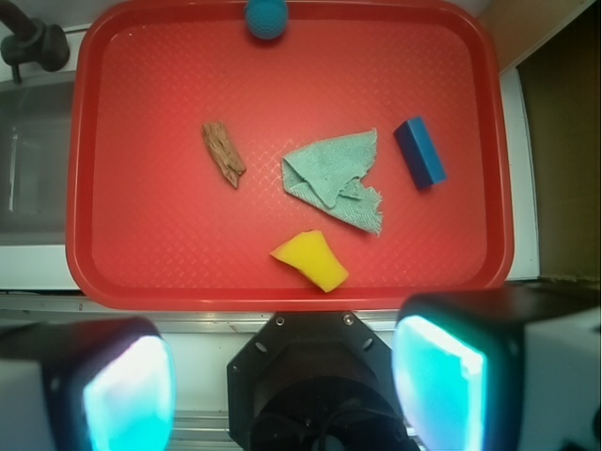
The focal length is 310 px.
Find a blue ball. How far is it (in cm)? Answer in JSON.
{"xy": [268, 17], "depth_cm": 27.0}
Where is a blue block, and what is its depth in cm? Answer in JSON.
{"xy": [420, 153], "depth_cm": 27.1}
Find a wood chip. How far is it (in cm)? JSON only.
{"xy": [224, 155], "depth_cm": 27.8}
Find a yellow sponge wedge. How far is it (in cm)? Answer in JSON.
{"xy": [312, 260], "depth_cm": 26.7}
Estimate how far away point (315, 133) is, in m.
0.292
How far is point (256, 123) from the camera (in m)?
0.292
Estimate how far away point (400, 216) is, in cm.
29.0
